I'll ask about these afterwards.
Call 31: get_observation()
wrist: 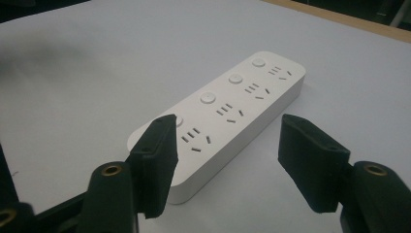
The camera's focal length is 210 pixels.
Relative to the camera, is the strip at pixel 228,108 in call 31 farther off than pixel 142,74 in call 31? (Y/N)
N
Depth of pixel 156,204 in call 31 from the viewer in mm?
73 millimeters
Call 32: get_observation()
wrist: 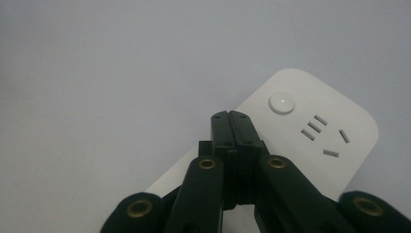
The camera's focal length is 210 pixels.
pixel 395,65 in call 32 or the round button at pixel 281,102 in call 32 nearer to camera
the round button at pixel 281,102 in call 32
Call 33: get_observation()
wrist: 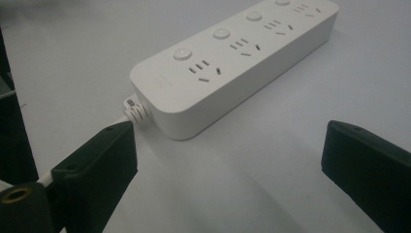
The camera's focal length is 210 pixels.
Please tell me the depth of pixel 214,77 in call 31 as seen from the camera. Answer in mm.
276 millimeters
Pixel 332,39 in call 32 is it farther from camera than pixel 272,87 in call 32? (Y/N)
Y
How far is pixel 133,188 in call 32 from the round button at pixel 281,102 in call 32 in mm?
103 millimeters
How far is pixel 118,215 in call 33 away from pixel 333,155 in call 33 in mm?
119 millimeters
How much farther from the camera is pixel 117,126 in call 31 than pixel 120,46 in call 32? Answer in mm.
37 millimeters
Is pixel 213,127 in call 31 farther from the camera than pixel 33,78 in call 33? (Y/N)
N
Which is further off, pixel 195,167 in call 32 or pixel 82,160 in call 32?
pixel 82,160 in call 32
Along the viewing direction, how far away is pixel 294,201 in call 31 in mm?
166 millimeters
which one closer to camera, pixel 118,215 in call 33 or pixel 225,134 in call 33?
pixel 118,215 in call 33
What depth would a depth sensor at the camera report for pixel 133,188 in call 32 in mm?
130 millimeters
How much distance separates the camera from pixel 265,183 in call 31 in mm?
177 millimeters
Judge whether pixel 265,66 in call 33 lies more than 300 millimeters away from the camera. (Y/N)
N
